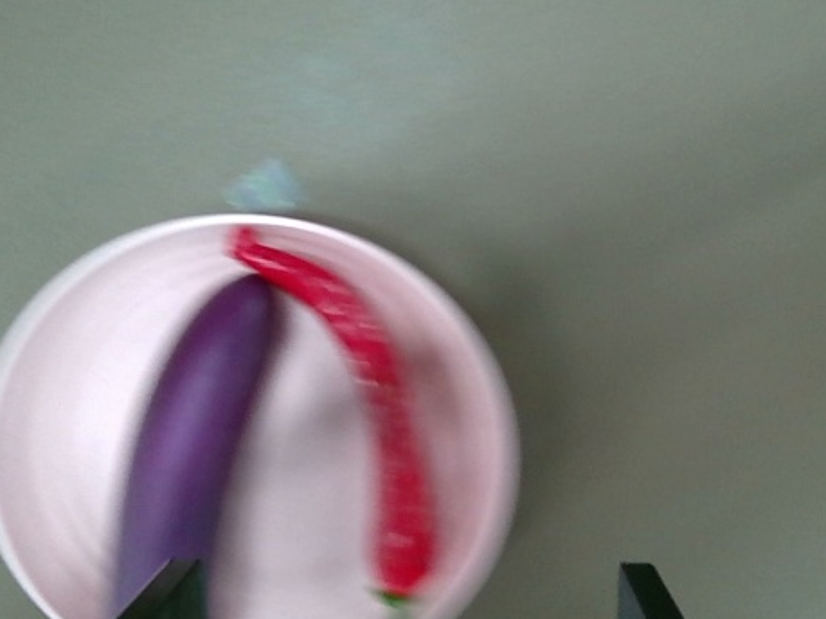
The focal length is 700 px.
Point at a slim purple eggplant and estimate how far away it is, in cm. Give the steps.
Pixel: (204, 400)
Edges: (138, 430), (235, 459)
Span in pixels = √((235 - 138)² + (459 - 430)²) = 101 px
Actual span ≈ 3.6 cm
Depth = focal length × actual span / span in pixels = 700 × 3.6 / 101 = 25.0 cm
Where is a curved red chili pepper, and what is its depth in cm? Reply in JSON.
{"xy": [404, 535], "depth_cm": 26.9}
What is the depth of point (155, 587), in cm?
13.4
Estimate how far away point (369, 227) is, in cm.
27.5
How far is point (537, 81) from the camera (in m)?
0.270
